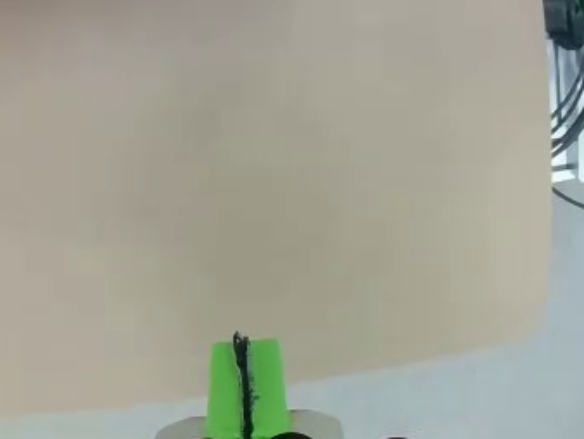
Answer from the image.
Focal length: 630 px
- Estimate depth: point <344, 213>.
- about 0.463 meters
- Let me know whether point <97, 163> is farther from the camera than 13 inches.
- yes
